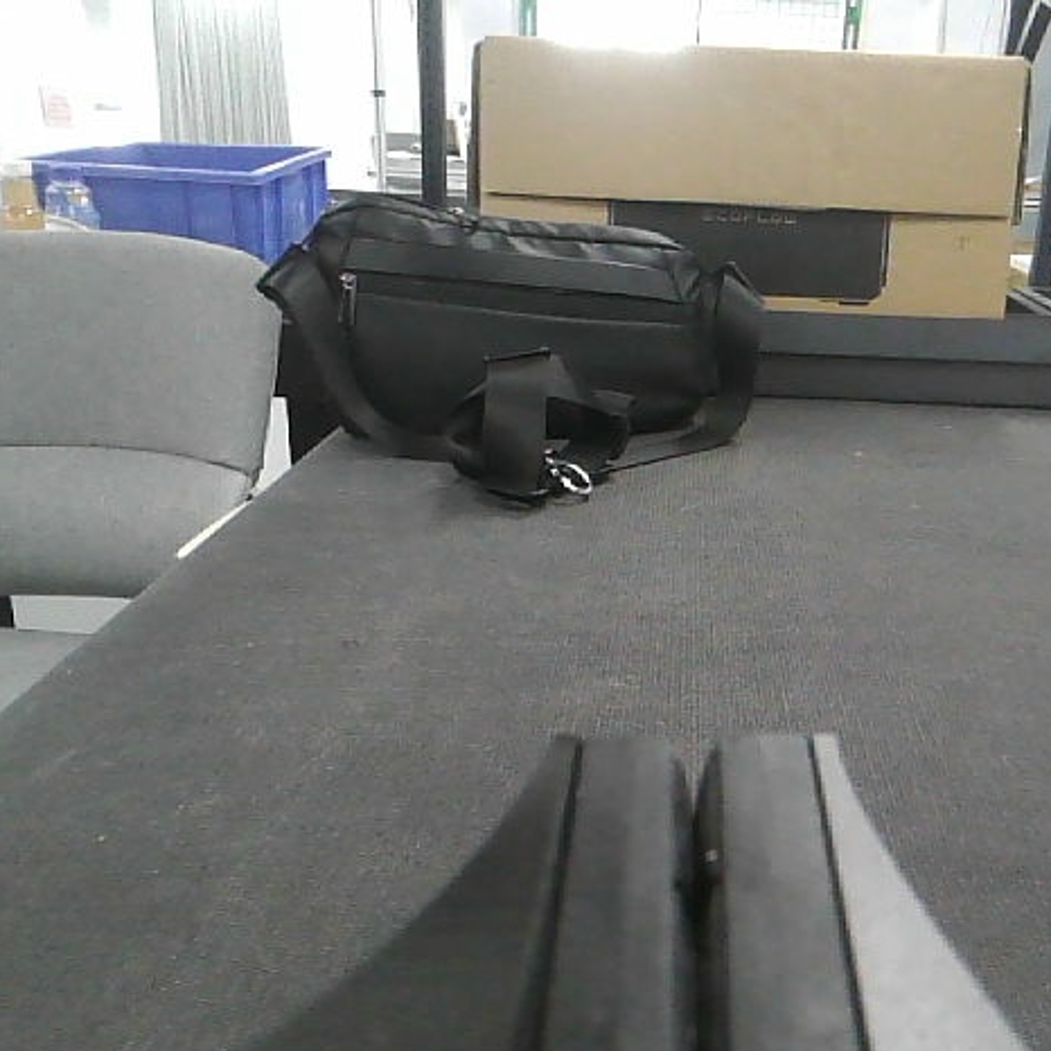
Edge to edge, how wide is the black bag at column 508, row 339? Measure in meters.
0.329 meters

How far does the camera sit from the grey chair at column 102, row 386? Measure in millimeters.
1203 millimeters

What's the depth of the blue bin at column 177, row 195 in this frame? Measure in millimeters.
1471 millimeters

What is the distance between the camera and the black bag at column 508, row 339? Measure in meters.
0.792 meters

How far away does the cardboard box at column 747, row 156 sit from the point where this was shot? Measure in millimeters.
917 millimeters

